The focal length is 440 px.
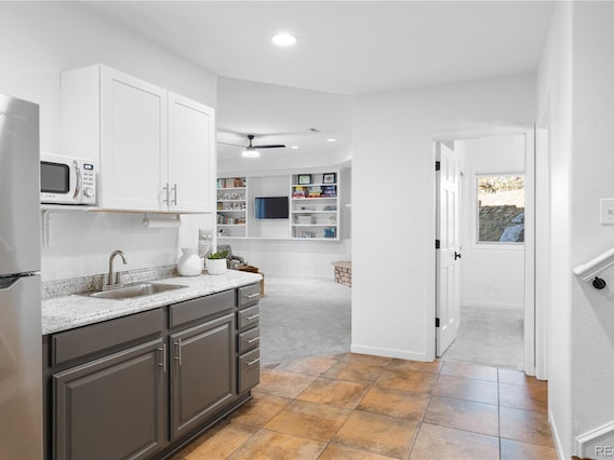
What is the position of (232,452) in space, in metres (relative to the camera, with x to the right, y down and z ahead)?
(-0.40, 1.20, 2.39)

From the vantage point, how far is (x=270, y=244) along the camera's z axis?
32.1 ft

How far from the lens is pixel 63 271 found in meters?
2.39

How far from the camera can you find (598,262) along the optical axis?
73.4 inches

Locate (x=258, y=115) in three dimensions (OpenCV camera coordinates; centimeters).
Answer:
(-63, -151, 582)

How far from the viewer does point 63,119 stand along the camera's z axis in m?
2.38

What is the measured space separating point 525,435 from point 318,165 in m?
6.91

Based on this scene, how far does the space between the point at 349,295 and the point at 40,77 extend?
573 cm

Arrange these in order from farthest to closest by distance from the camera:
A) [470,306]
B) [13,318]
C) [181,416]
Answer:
1. [470,306]
2. [181,416]
3. [13,318]

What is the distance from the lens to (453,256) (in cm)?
452

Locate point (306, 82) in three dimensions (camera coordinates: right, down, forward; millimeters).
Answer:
(-2, -1280, 3841)

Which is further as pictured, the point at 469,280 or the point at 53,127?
the point at 469,280

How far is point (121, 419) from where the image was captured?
2011mm

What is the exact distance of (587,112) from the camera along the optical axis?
1.95 meters

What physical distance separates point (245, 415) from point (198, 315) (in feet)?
2.74

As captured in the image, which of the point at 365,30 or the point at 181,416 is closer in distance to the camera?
the point at 181,416

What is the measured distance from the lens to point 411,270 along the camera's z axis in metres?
3.95

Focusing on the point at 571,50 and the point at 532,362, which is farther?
the point at 532,362

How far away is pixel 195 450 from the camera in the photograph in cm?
242

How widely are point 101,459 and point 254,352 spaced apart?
124 cm

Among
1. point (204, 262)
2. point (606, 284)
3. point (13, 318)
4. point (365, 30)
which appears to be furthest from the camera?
point (204, 262)

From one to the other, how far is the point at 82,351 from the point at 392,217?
2826mm

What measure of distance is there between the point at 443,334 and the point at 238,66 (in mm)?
2972
